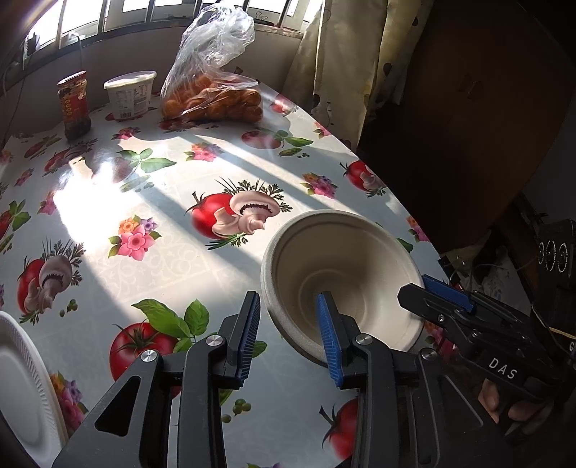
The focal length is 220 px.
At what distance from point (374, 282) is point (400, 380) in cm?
13.0

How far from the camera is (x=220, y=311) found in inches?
6.68

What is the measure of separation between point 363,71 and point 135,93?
532mm

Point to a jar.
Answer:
(73,104)

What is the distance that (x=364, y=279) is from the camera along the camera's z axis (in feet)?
0.62

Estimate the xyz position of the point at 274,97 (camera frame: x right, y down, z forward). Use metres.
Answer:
(-0.028, -0.334, 0.433)

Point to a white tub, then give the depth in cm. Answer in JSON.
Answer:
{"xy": [131, 94], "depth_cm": 27.3}

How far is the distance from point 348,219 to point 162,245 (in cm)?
17.3

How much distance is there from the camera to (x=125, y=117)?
1.003 ft

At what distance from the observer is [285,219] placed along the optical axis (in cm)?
24.9

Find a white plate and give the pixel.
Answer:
[25, 389]

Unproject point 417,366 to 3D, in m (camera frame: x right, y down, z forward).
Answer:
(0.048, 0.045, 0.061)

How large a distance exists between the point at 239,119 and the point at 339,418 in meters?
0.47

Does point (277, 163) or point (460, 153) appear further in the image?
point (460, 153)

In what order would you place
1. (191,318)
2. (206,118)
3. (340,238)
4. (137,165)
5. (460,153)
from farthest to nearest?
1. (460,153)
2. (206,118)
3. (137,165)
4. (340,238)
5. (191,318)

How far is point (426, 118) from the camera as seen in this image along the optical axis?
0.69 m

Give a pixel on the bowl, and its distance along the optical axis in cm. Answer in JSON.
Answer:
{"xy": [342, 274], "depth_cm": 19.4}

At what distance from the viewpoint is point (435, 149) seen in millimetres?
713

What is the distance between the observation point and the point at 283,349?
0.537 feet

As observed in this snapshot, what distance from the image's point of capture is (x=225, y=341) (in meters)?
0.08

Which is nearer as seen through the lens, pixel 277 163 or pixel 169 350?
pixel 169 350

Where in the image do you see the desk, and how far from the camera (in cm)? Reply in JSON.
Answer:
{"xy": [173, 252], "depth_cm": 18.7}
